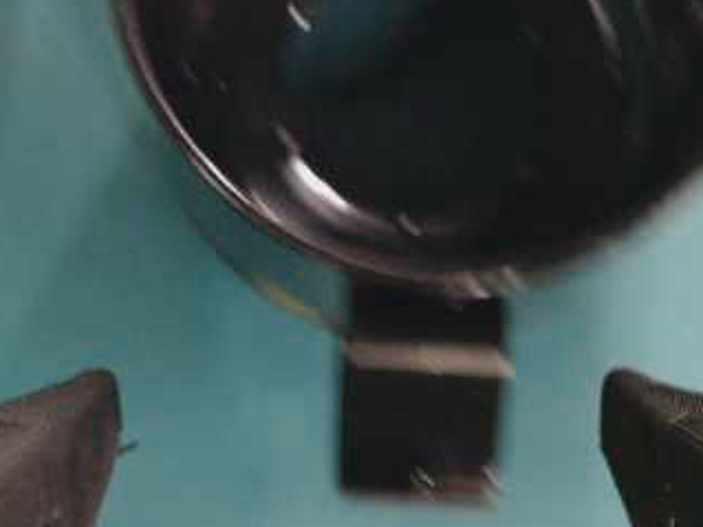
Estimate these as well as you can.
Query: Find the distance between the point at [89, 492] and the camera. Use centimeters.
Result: It's 15.2 centimeters away.
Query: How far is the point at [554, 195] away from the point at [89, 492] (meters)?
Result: Somewhere around 0.070 meters.
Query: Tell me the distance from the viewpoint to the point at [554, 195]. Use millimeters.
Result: Close to 181 millimeters.
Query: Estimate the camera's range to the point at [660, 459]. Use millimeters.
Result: Roughly 144 millimeters.
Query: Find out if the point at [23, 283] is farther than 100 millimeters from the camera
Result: yes
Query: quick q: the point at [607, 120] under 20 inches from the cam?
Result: yes
